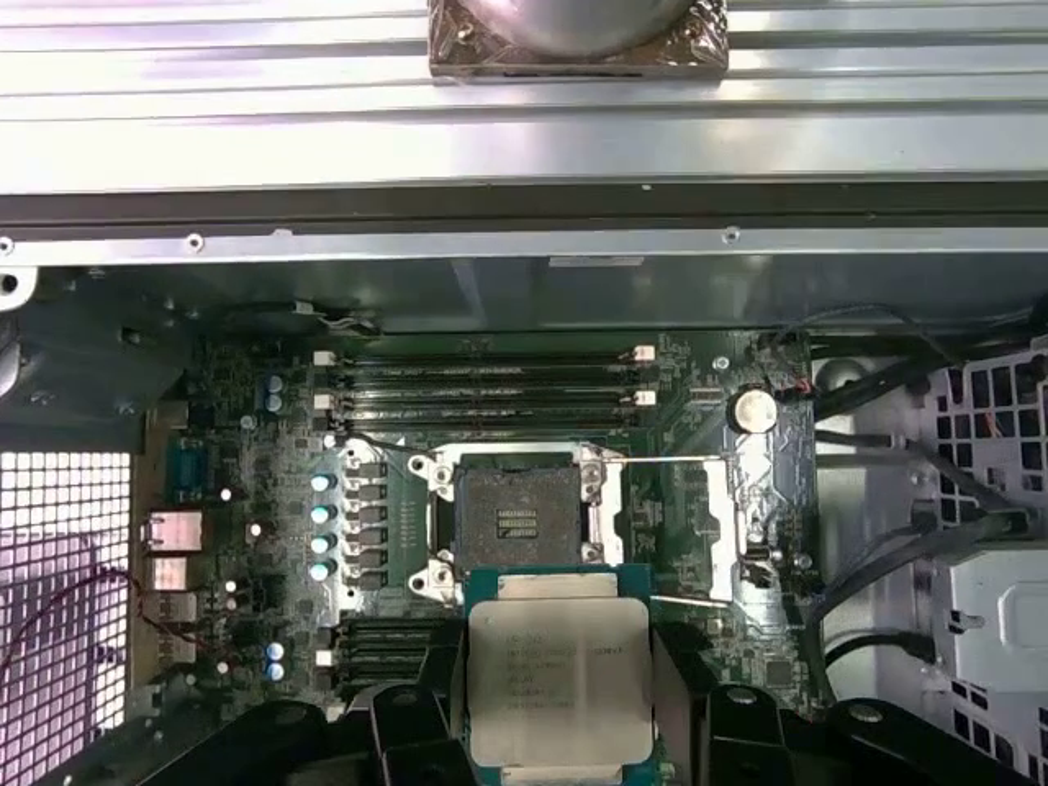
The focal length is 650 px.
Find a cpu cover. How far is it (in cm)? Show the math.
Location: (478, 36)
Opposite edges: (429, 38), (726, 38)
Size in pixels = 726 - 429 = 297 px
True size ≈ 15.4 cm
Distance from the camera = focal length × true size / size in pixels = 650 × 15.4 / 297 = 33.7 cm
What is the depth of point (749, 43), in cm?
33.4
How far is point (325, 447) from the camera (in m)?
0.310
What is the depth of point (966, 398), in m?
0.293
